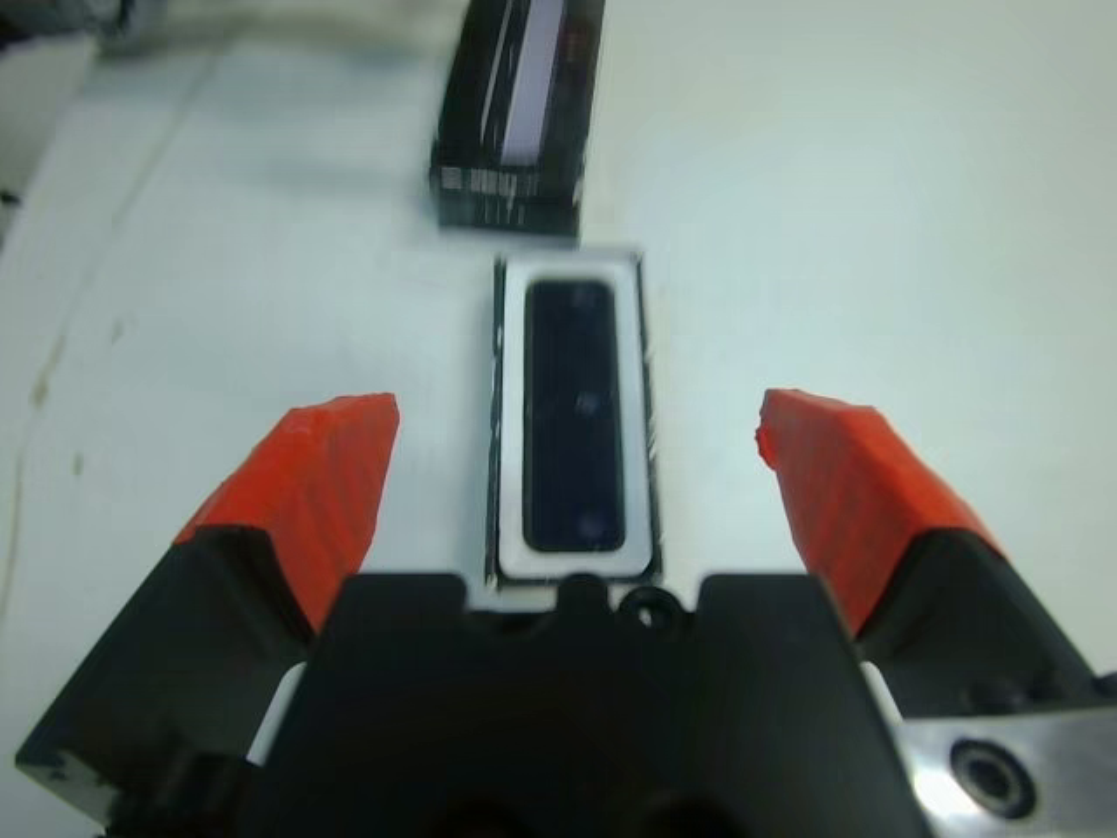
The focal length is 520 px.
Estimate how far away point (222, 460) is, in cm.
16.5
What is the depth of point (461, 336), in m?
0.184
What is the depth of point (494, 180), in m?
0.173
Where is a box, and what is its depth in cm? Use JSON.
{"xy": [503, 556], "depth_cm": 14.3}
